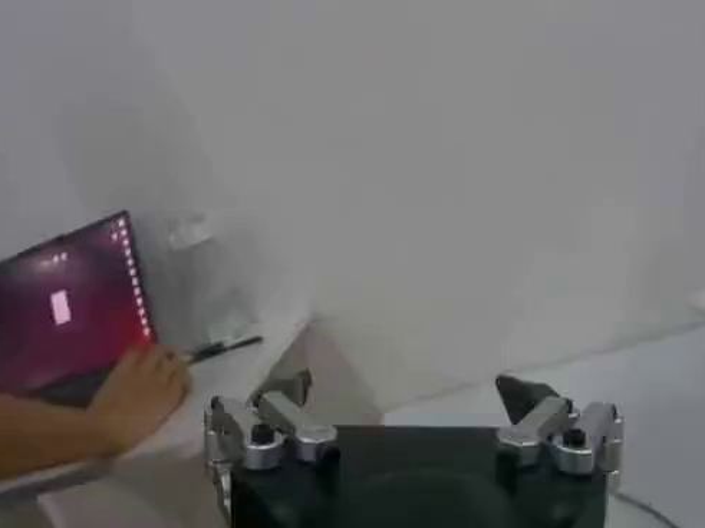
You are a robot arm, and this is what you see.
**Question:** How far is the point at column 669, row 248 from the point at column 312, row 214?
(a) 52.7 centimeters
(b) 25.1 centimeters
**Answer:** (a) 52.7 centimeters

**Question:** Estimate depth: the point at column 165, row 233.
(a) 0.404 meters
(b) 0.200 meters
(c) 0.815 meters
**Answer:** (c) 0.815 meters

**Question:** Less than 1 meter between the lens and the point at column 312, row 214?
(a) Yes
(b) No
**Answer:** (a) Yes

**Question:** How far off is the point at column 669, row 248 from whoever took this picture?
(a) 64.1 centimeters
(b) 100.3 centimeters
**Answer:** (a) 64.1 centimeters

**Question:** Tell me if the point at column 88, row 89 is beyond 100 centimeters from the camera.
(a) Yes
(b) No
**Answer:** (b) No

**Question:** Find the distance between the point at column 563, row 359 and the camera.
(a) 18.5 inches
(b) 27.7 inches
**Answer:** (b) 27.7 inches

